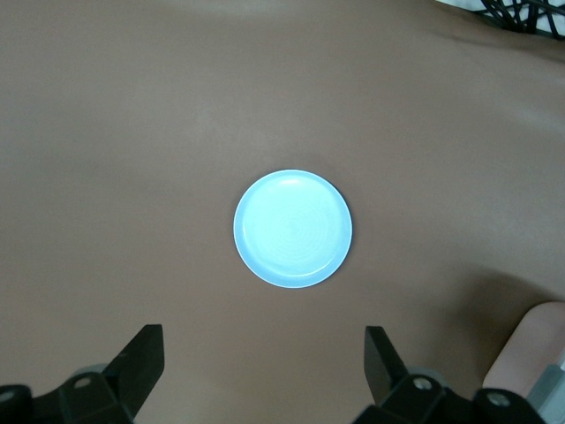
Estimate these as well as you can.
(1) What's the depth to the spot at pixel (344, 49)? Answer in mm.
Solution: 514mm.
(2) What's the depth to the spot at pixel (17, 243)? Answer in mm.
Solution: 634mm.
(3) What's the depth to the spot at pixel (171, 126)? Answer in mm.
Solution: 567mm.
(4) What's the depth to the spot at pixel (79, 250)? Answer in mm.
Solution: 615mm.
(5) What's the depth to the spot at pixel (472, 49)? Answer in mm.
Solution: 486mm.
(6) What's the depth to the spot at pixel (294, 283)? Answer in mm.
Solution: 548mm.
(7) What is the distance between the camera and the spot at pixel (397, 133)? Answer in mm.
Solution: 514mm.
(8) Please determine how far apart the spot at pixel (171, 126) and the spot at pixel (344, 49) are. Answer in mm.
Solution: 301mm.
